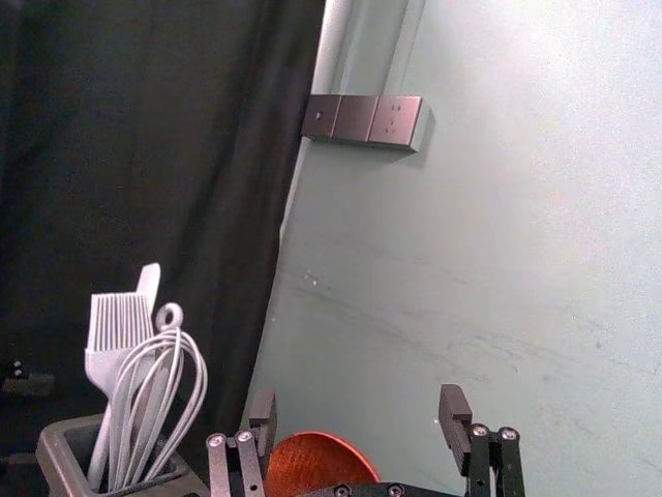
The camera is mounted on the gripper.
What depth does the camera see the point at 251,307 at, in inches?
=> 34.6 in
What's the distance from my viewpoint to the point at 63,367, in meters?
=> 0.675 m
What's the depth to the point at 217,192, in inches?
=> 32.3 in
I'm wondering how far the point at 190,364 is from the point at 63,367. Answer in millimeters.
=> 264 mm
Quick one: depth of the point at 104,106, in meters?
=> 0.677 m
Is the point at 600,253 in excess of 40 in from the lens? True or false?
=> false
